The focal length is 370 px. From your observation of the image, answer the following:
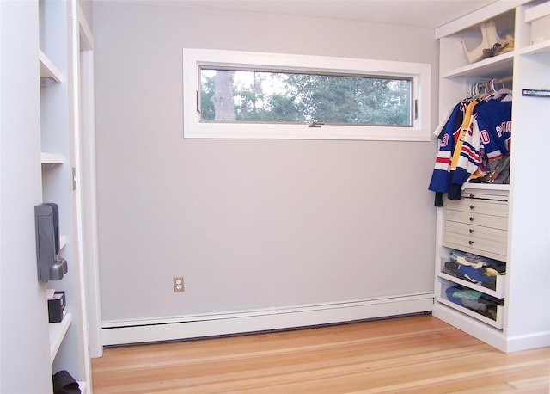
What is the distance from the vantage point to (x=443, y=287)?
3066 millimetres

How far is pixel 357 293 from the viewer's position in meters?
2.94

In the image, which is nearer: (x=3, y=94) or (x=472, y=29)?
(x=3, y=94)

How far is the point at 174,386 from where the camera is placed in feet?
6.78

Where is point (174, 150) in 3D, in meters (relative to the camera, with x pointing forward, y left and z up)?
(2.56, 0.69, 0.32)

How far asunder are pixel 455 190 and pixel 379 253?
29.1 inches

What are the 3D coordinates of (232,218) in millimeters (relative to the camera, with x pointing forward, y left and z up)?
(2684, 307, -152)

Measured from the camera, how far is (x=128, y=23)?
8.04 ft

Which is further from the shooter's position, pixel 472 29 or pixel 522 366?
pixel 472 29

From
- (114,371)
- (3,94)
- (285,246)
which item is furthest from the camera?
(285,246)

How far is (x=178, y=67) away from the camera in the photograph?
2.54 meters

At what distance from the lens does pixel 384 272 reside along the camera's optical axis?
9.82 ft

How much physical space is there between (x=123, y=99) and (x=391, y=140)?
6.55ft

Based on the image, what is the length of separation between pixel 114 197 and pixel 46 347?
1609 mm

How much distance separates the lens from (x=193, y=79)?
101 inches

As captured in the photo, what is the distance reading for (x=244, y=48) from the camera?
8.66 feet

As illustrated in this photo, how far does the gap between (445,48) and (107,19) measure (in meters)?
2.51

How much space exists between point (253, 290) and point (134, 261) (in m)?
0.87

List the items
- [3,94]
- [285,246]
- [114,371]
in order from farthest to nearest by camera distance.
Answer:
[285,246] > [114,371] > [3,94]

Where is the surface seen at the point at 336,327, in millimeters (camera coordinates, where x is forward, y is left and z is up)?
(2863, -474, -1004)

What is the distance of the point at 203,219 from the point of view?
2639mm

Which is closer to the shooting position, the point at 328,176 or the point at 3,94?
the point at 3,94

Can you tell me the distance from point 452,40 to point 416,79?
15.9 inches
